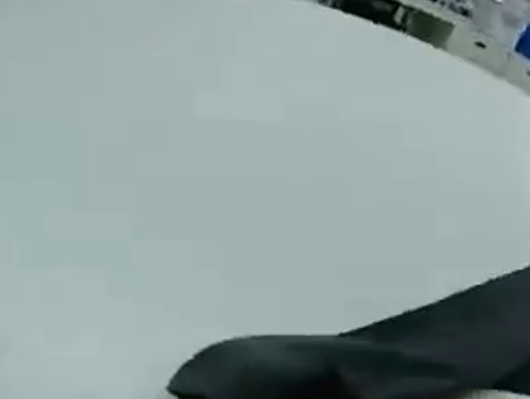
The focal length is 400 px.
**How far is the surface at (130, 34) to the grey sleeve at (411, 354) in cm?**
49.5 centimetres

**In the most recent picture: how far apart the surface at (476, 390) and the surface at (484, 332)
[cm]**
3.7 centimetres

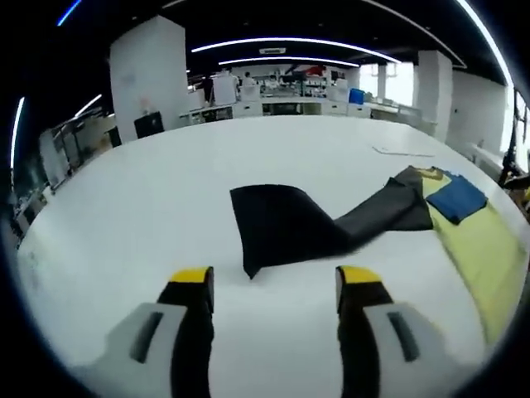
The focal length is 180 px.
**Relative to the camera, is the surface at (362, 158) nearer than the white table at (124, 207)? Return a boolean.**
false

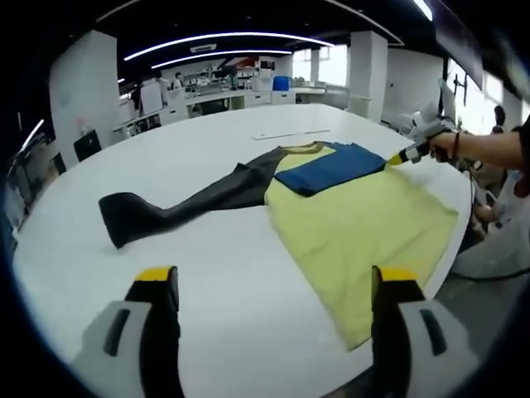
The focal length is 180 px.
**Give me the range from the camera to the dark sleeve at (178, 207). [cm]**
26.2 centimetres

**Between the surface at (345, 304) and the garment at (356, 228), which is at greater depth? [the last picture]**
the garment at (356, 228)

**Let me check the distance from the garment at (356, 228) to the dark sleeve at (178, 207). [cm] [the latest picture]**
28.6 centimetres

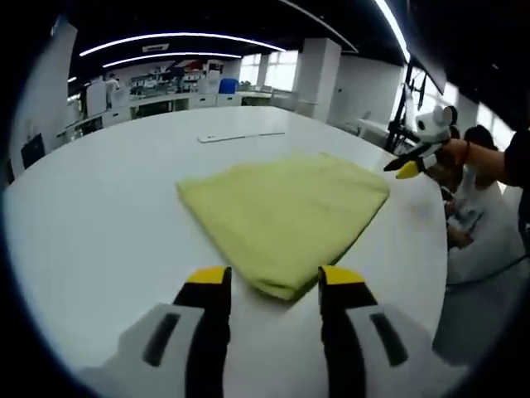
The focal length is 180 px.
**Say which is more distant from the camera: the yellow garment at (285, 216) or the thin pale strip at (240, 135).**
the thin pale strip

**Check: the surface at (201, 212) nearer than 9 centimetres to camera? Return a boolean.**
false

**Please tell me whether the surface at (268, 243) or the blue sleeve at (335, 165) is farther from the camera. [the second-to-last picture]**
the blue sleeve at (335, 165)

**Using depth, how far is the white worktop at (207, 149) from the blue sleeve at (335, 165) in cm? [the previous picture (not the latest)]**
36.6 centimetres

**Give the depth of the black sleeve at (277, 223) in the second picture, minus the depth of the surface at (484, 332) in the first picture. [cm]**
-4.5 centimetres

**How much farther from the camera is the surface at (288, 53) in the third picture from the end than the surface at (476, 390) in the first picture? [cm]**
467.7 centimetres

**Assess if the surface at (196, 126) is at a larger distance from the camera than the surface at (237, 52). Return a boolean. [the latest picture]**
false

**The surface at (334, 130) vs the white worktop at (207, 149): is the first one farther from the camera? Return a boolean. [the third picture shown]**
true

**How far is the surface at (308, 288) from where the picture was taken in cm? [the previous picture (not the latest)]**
17.5 centimetres

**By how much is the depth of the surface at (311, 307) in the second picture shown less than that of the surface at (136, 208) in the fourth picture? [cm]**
5.9 centimetres

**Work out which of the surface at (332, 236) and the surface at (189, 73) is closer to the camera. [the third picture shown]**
the surface at (332, 236)

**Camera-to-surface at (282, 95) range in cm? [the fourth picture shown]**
252.9 centimetres

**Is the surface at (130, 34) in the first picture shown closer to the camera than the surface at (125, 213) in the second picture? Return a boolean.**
false

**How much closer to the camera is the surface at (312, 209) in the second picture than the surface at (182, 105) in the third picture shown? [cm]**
167.4 centimetres

